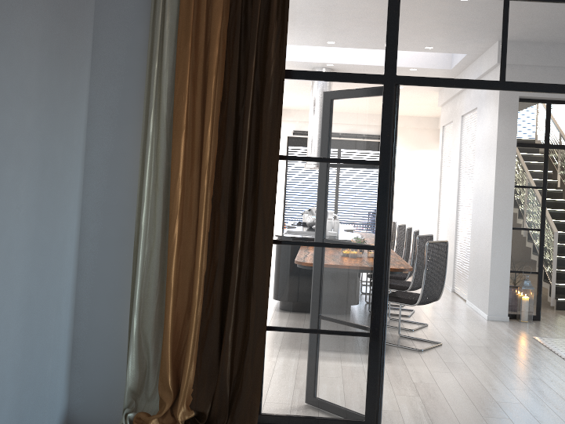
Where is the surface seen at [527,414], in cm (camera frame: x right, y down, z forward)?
(166, 136, 473)

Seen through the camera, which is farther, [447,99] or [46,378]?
[447,99]

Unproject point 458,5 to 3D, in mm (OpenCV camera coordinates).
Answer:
(1071, -1256, 4127)

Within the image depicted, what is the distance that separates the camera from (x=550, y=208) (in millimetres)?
11341

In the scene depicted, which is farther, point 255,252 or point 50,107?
point 255,252

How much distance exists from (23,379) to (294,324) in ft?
5.07

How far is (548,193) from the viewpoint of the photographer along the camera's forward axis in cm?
1192

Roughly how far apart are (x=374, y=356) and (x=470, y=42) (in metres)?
1.98

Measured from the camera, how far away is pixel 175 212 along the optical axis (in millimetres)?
3915

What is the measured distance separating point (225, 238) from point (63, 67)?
1.26 m

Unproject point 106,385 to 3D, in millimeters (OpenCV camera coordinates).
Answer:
(-1010, 999, 4101)

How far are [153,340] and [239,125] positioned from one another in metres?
1.31

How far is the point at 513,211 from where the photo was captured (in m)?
8.44

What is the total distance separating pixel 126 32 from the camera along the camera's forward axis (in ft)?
13.2

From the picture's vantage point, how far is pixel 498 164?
8.24 m

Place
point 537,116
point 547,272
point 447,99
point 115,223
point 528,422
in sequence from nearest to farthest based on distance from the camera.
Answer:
1. point 115,223
2. point 528,422
3. point 537,116
4. point 547,272
5. point 447,99

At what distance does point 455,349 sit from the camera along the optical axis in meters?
6.63

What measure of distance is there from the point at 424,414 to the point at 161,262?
2.02m

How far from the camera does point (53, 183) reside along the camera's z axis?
3.64 m

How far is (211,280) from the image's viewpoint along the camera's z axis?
3.95m

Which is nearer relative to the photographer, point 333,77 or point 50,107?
point 50,107

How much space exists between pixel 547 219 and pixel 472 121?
175cm

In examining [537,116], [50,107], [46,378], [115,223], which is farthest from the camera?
[537,116]
